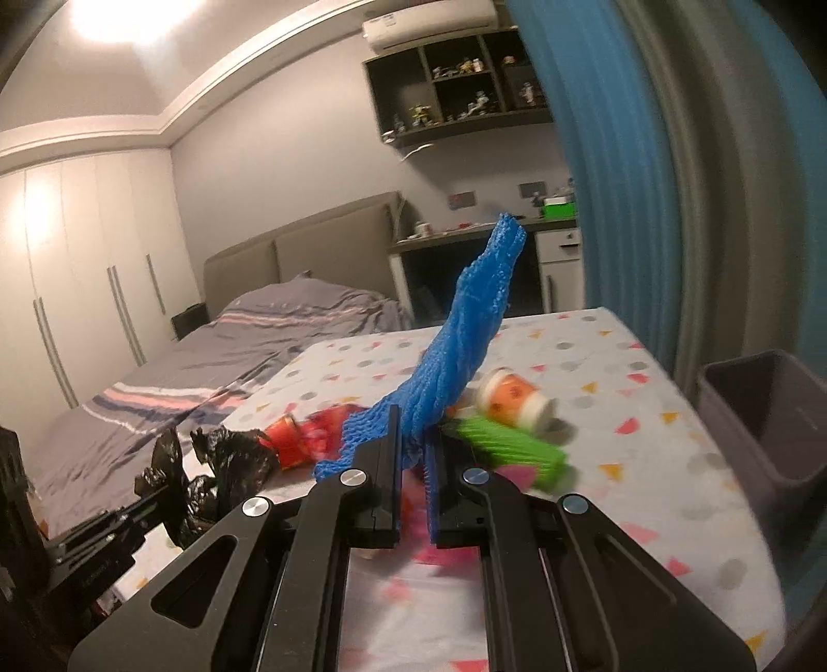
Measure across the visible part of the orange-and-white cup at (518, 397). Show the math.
Real span ≈ 5.7 cm
Edge pixels: (505, 425), (527, 380)
Apparent span = sqrt((527 - 505)^2 + (425 - 380)^2) = 50 px
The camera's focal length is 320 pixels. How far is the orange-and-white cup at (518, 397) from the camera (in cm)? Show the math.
Depth = focal length * real span / apparent span = 320 * 5.7 / 50 = 36.5 cm
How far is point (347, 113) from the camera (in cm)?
175.7
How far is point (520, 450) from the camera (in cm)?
29.3
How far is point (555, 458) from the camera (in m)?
0.266
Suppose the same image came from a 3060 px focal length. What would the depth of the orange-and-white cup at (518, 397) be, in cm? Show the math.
Depth = focal length * real span / apparent span = 3060 * 5.7 / 50 = 348.8 cm
